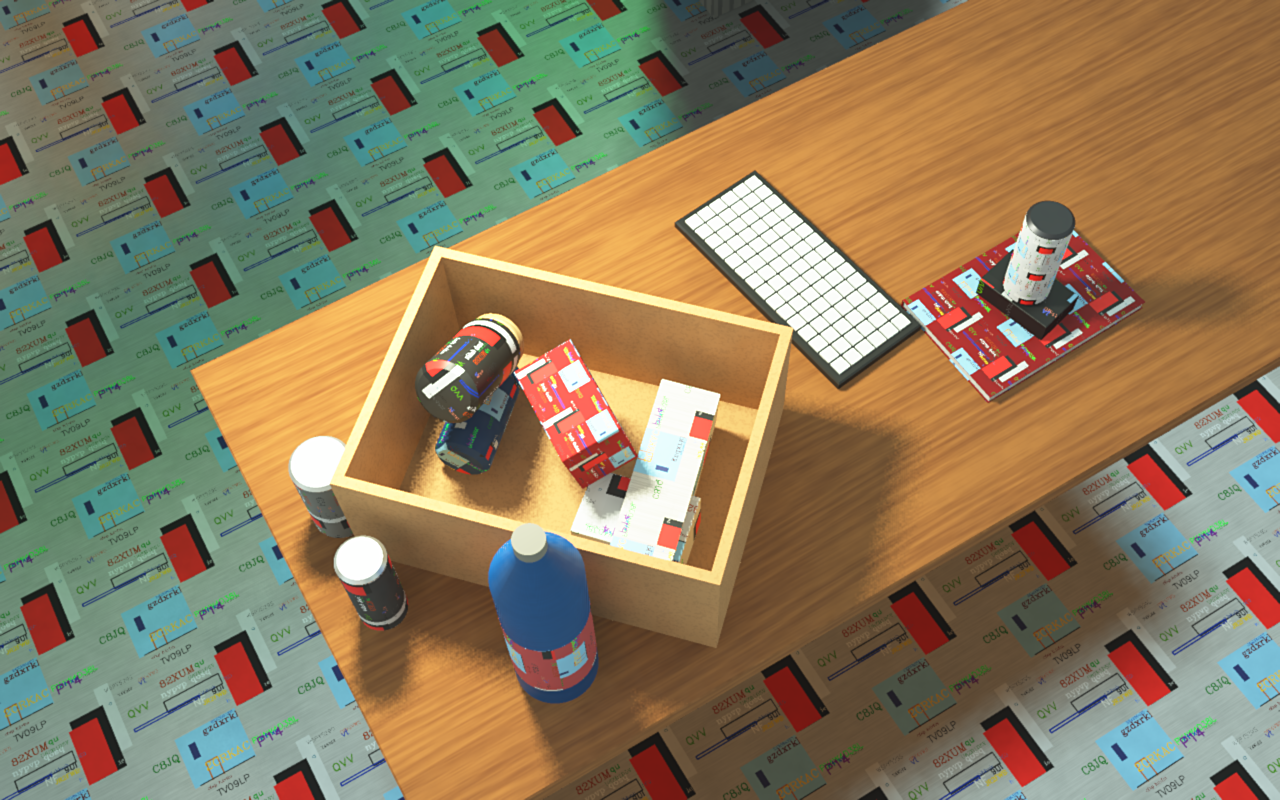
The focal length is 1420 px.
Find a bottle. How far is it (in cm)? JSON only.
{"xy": [545, 613], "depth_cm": 126.2}
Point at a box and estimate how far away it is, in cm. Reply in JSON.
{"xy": [575, 414], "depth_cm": 146.3}
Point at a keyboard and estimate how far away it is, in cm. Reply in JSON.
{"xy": [797, 278], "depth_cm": 170.7}
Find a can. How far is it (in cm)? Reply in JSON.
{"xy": [1038, 252], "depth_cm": 155.5}
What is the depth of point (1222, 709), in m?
2.185
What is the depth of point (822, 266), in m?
1.711
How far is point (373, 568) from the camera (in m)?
1.402
